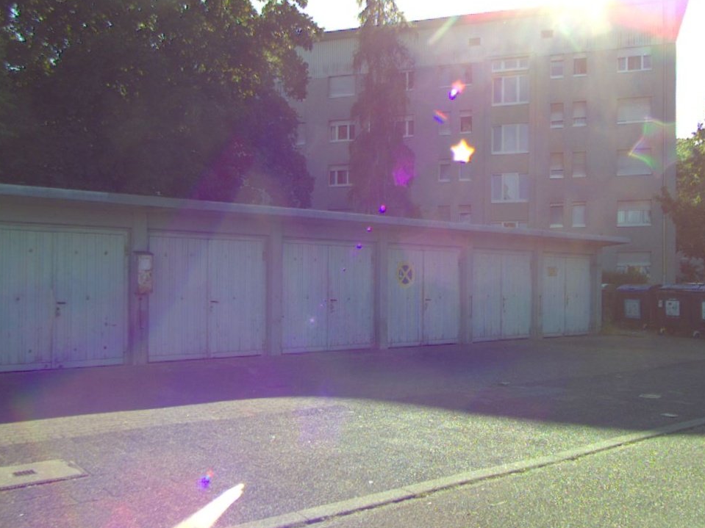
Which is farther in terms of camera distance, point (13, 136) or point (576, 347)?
point (13, 136)

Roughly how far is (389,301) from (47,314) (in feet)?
24.5

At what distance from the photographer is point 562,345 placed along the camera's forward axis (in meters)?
17.2

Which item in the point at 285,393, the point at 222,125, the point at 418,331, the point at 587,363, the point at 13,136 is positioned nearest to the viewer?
the point at 285,393

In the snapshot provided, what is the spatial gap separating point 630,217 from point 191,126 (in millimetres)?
23525

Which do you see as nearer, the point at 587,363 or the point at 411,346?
the point at 587,363

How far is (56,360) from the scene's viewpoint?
11690mm

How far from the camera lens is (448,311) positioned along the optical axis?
57.7 feet

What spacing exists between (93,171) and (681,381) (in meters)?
19.4

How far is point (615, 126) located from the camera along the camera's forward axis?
39.8m

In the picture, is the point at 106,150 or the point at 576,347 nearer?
the point at 576,347

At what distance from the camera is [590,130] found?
40164mm

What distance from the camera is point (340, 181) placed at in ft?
148

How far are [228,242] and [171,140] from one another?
1445 centimetres

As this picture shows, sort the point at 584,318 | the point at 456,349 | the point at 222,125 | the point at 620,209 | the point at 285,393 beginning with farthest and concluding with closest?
the point at 620,209, the point at 222,125, the point at 584,318, the point at 456,349, the point at 285,393

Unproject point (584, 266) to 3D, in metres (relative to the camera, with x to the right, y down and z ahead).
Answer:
(6.68, 0.06, 21.24)

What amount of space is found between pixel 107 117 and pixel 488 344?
1552 centimetres

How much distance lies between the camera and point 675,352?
1584cm

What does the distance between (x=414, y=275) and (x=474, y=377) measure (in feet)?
19.2

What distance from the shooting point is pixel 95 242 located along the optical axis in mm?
12164

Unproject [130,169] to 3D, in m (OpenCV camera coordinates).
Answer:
(-7.81, -3.22, 25.48)

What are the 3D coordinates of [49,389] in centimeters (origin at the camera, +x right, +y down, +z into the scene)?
(-413, 165, 979)

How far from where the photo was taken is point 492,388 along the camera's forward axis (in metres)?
10.2
